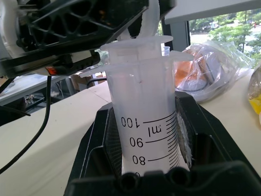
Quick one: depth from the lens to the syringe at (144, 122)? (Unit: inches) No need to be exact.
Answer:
3 inches.
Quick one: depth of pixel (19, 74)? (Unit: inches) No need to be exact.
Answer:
4 inches.
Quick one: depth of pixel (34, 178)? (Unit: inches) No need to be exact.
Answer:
10 inches.
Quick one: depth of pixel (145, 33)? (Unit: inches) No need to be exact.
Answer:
3 inches.
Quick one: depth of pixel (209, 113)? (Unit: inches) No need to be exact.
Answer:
3 inches.
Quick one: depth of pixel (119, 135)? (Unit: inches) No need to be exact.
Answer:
3 inches.
